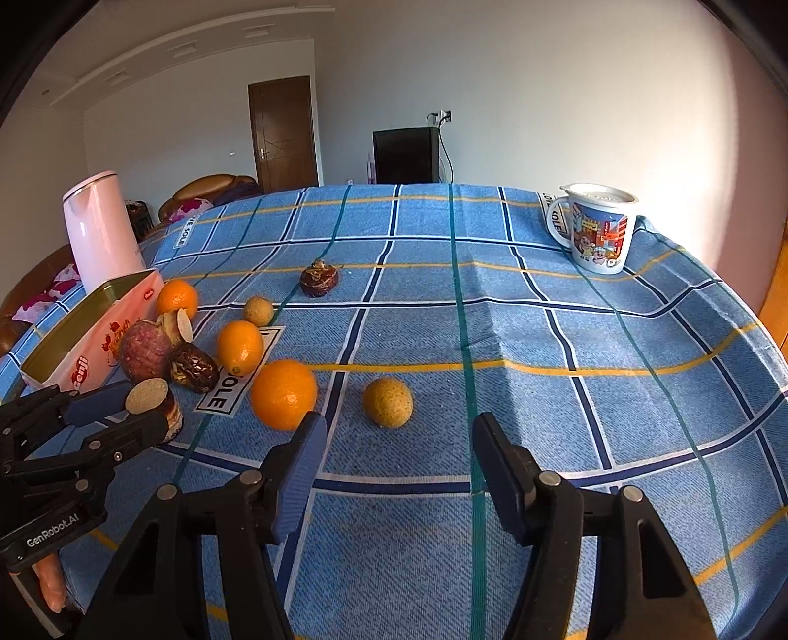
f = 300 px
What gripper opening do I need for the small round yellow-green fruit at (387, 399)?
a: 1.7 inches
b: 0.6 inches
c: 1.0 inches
c: 1.0 inches
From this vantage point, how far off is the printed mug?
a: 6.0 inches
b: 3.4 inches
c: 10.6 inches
c: 10.6 inches
